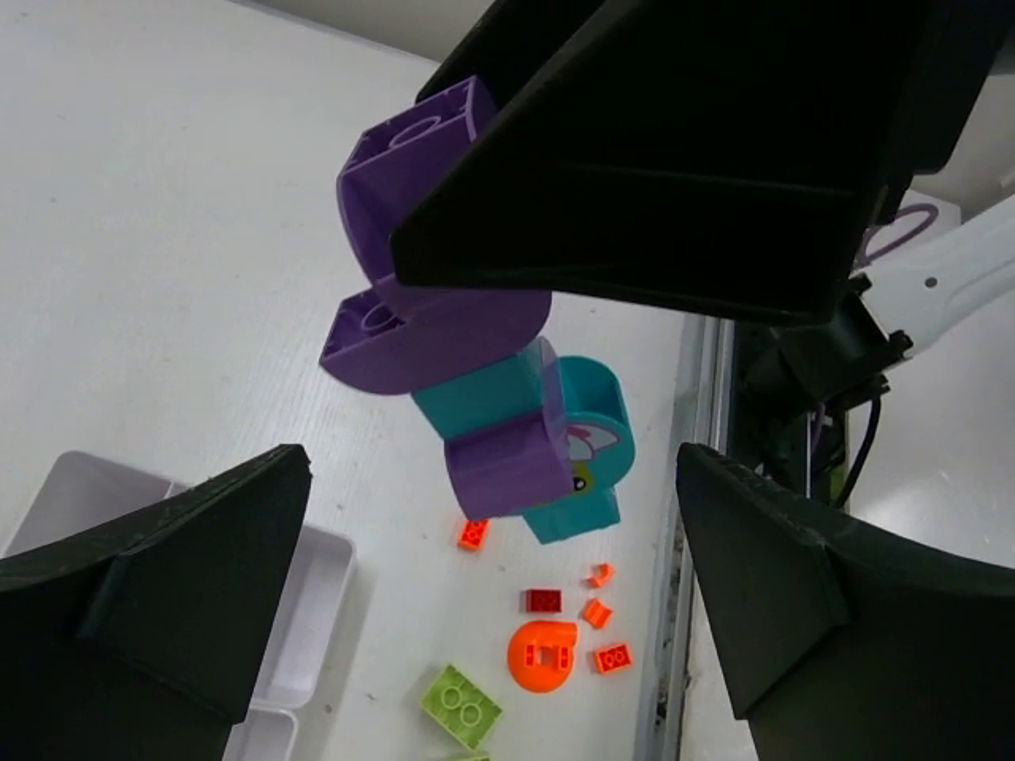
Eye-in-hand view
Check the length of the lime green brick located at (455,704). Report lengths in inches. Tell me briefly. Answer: About 1.8 inches, I think.
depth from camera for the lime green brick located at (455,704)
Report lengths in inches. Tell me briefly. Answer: About 15.5 inches from the camera.
